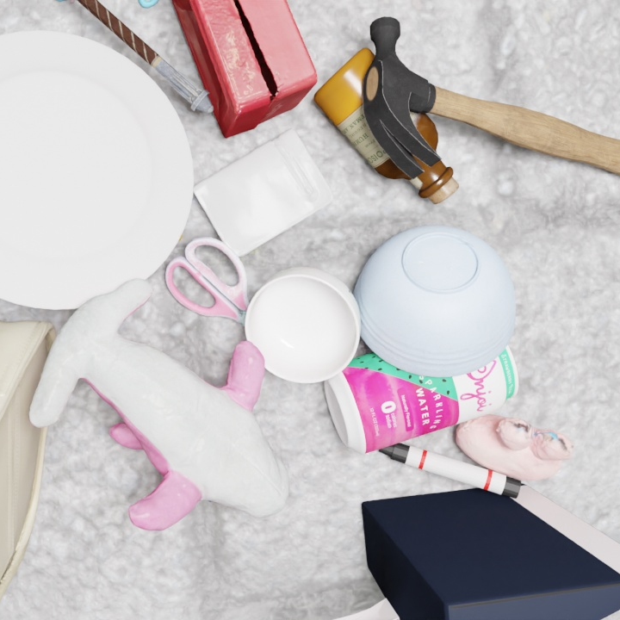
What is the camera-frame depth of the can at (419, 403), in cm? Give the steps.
Edges: (329, 414), (513, 355)
Actual span parallel to the image plane ≈ 18.3 cm
Span in pixels = √((513 - 329)² + (414 - 355)²) = 193 px
Focal length ≈ 790 px
Distance from the camera = focal length · actual span / span in pixels = 790 · 18.3 / 193 = 74.9 cm
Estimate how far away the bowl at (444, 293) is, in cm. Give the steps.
Edges: (352, 293), (514, 293)
Actual span parallel to the image plane ≈ 14.6 cm
Span in pixels = 514 - 352 = 162 px
Distance from the camera = focal length · actual span / span in pixels = 790 · 14.6 / 162 = 71.2 cm
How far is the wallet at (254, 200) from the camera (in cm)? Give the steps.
Edges: (212, 225), (315, 162)
Actual span parallel to the image plane ≈ 11.5 cm
Span in pixels = √((315 - 212)² + (225 - 162)²) = 121 px
Distance from the camera = focal length · actual span / span in pixels = 790 · 11.5 / 121 = 75.1 cm
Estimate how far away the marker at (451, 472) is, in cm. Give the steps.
Edges: (384, 448), (519, 491)
Actual span parallel to the image plane ≈ 14.0 cm
Span in pixels = √((519 - 384)² + (491 - 448)²) = 142 px
Distance from the camera = focal length · actual span / span in pixels = 790 · 14.0 / 142 = 77.9 cm
